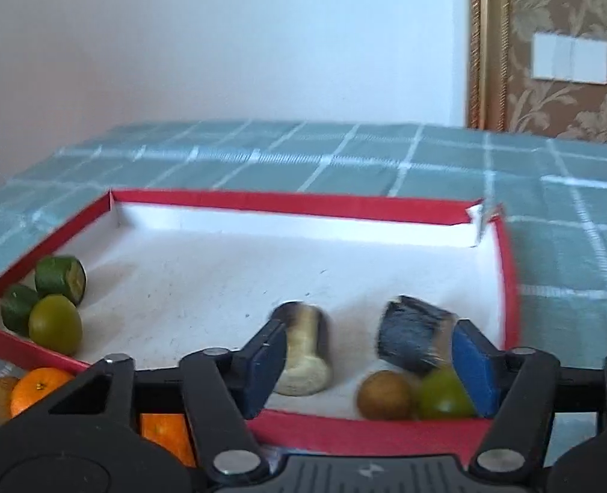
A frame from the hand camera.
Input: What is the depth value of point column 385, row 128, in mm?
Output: about 599 mm
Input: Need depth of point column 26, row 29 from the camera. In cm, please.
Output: about 82.7 cm
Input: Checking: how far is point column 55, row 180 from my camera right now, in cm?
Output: about 53.9 cm
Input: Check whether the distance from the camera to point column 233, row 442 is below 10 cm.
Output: yes
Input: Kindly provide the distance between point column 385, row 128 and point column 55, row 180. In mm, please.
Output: about 461 mm
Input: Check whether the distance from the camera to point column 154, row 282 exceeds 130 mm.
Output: yes
